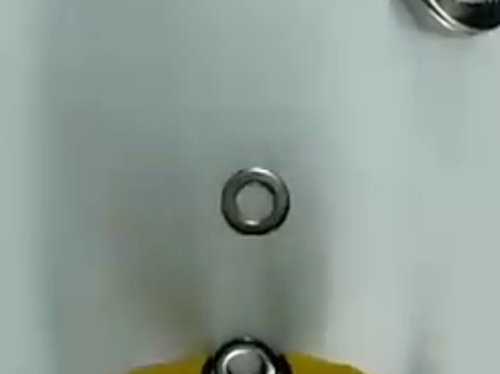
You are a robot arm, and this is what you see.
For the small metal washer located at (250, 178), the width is 1.9 cm.
